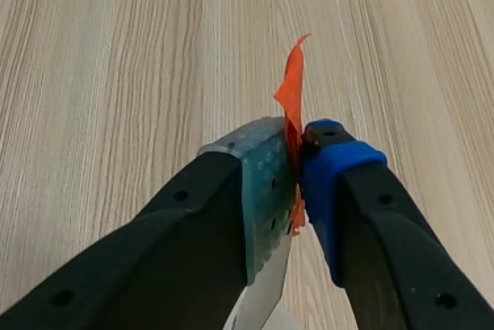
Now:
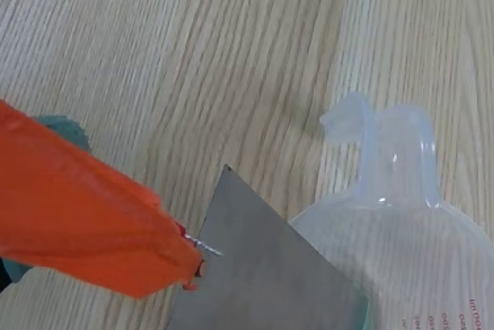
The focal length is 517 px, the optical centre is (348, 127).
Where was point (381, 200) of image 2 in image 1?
hidden
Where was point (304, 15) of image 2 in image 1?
hidden
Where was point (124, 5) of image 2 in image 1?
[53, 219]
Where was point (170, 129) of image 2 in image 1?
hidden
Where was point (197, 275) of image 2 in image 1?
moved
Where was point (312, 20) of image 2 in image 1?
hidden
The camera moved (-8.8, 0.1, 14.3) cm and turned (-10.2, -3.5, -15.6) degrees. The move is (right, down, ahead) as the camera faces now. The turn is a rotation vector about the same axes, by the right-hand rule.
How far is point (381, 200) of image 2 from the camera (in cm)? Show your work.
Match in image 1: hidden, so can't triangulate
Depth ≈ 17.0 cm
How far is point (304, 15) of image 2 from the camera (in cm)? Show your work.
Match in image 1: hidden, so can't triangulate
Depth ≈ 27.6 cm
